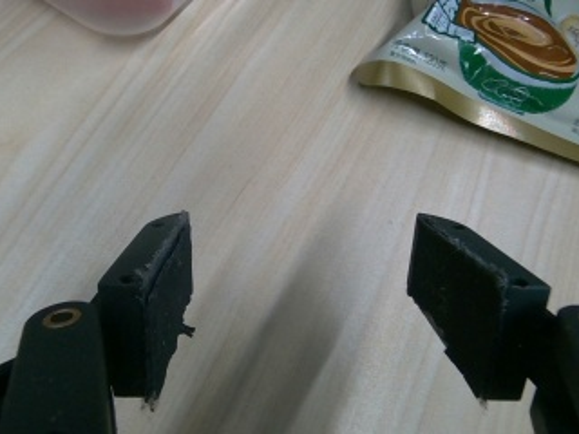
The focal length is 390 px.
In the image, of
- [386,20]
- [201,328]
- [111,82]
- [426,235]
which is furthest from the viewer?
[386,20]

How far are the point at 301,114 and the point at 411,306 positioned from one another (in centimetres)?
8.3

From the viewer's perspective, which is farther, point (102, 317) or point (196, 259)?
point (196, 259)

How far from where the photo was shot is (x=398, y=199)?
0.151 metres

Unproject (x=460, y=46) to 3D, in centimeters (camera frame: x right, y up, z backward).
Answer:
(6.7, 6.7, -15.7)

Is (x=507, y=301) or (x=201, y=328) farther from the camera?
(x=201, y=328)

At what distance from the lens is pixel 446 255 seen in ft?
0.278

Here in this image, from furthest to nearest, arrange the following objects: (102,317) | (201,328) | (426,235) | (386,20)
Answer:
(386,20) > (201,328) > (426,235) > (102,317)

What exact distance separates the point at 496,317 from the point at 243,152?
101 millimetres

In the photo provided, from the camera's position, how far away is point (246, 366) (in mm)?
122

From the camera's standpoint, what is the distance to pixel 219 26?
162mm

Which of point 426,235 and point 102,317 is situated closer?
point 102,317

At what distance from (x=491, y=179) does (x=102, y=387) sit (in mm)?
159

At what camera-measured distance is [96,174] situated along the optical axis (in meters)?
0.132

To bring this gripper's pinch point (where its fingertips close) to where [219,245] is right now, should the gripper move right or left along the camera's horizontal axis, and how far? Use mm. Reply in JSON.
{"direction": "left", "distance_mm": 27}

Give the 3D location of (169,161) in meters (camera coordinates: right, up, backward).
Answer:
(-0.043, 0.020, -0.139)

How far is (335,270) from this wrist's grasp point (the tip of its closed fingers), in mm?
29

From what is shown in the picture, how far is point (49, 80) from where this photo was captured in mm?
140

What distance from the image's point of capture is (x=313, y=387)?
123mm

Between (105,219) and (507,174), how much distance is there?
0.156 m

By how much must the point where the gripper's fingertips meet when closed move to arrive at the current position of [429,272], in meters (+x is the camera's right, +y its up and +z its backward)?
(0.028, -0.005, 0.023)

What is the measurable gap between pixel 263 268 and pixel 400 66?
93 mm

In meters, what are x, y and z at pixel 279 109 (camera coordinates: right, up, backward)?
(-0.004, 0.042, -0.155)

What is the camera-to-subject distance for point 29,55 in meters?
0.141

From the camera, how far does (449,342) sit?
8.4 centimetres

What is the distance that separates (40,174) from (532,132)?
18.8 cm

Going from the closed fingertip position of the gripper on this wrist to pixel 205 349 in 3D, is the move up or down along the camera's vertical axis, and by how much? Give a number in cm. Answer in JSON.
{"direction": "down", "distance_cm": 3.4}
